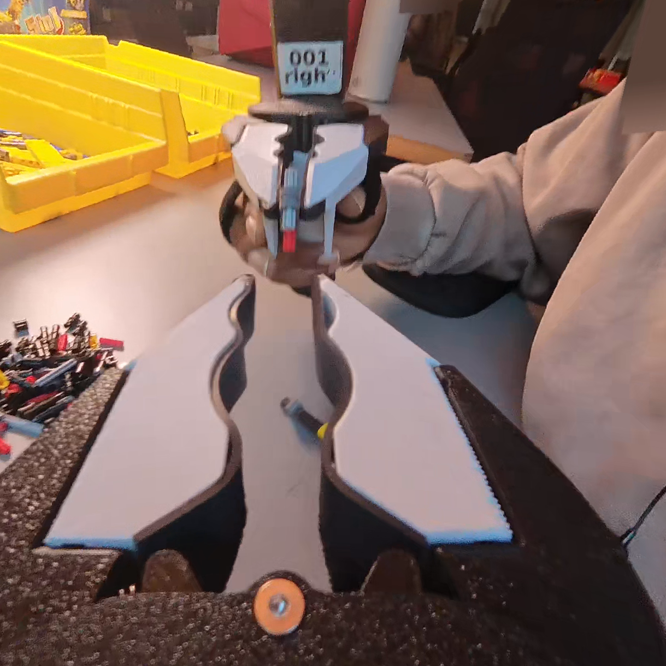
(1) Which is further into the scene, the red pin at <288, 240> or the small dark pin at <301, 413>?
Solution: The small dark pin.
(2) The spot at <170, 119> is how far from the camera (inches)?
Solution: ~18.8 in.
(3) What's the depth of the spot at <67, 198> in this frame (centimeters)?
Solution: ~37.3 cm.
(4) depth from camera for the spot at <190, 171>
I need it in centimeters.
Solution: ~55.1 cm.
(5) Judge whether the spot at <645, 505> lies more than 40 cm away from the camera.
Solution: No.
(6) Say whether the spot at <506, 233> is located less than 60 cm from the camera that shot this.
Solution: Yes.
